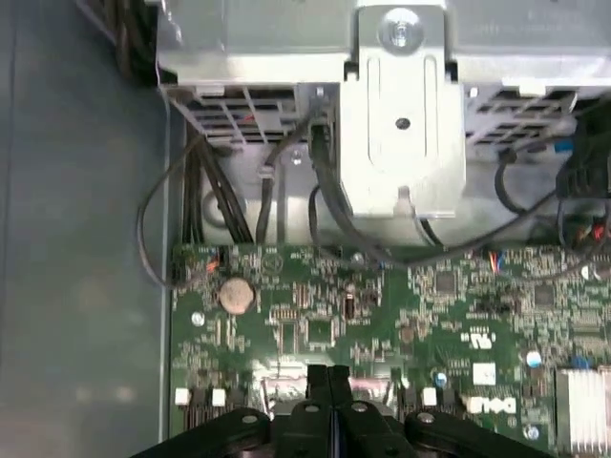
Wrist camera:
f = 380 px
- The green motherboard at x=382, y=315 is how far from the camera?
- 0.22 metres
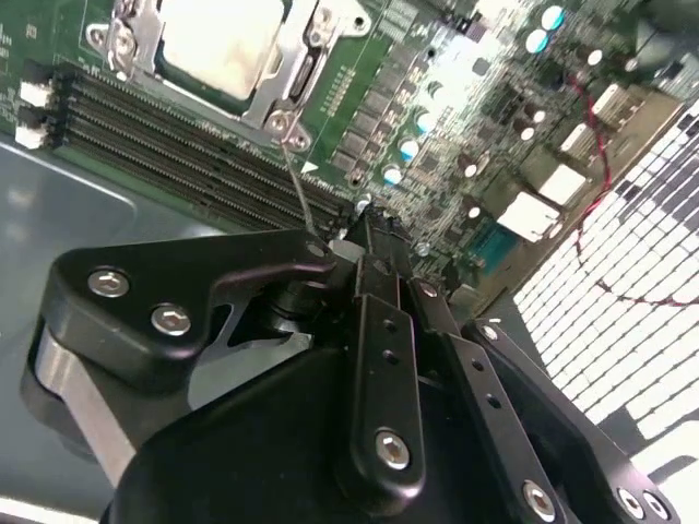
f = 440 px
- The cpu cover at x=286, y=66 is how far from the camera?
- 0.18 metres
